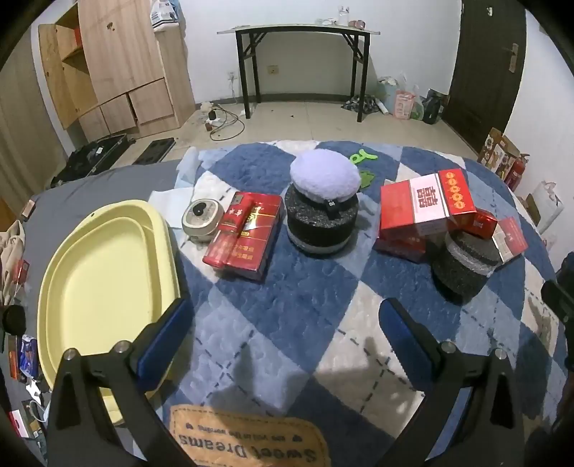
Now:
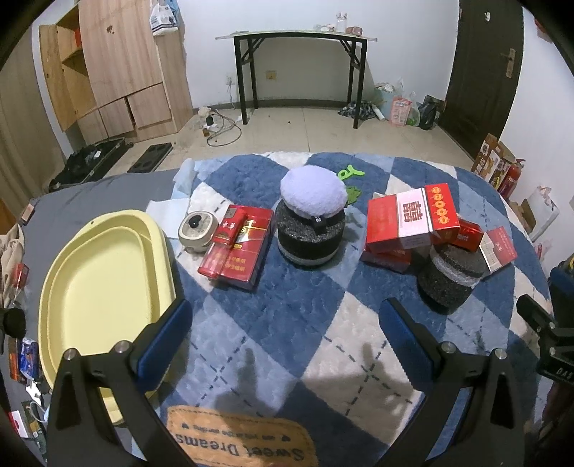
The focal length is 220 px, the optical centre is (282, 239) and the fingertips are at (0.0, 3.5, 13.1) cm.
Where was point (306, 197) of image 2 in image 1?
[318, 179]
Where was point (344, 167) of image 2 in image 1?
[354, 152]
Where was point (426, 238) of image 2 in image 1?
[442, 224]
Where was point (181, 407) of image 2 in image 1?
[185, 406]
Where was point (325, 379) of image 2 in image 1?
[339, 374]
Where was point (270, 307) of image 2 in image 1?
[279, 299]
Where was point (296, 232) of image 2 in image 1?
[308, 217]
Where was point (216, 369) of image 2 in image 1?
[222, 365]
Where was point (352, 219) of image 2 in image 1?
[363, 207]
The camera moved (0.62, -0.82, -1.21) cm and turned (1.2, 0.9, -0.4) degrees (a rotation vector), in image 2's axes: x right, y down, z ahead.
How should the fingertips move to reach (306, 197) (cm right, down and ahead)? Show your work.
Match in image 1: (318, 179)
Lens distortion: too large to triangulate
Depth ≈ 18.7 cm
Right of the camera = (x - centre x) * depth / focal length = (306 - 282) * 18.7 / 220 = 2.0 cm
Down from the camera = (y - centre y) * depth / focal length = (197 - 239) * 18.7 / 220 = -3.6 cm
Offset = (right, down, depth) - fingertips = (2.0, -3.6, 18.7) - (0.0, 3.5, 13.1) = (2.0, -7.1, 5.6) cm
Between the fingers? no
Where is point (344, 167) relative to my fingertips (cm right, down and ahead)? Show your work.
Match in image 1: (354, 152)
Lens distortion: small
With the camera's turn undone = (354, 152) rotated by (-1.2, -0.9, 0.4) degrees = (350, 158)
Shift in y = 158 - 167 = -9 px, too small to triangulate
Depth ≈ 31.2 cm
Right of the camera ≈ 9.4 cm
Down from the camera ≈ -11.1 cm
Offset = (right, down, depth) - fingertips = (9.4, -11.1, 31.2) - (0.0, 3.5, 13.1) = (9.4, -14.6, 18.1) cm
Between the fingers? no
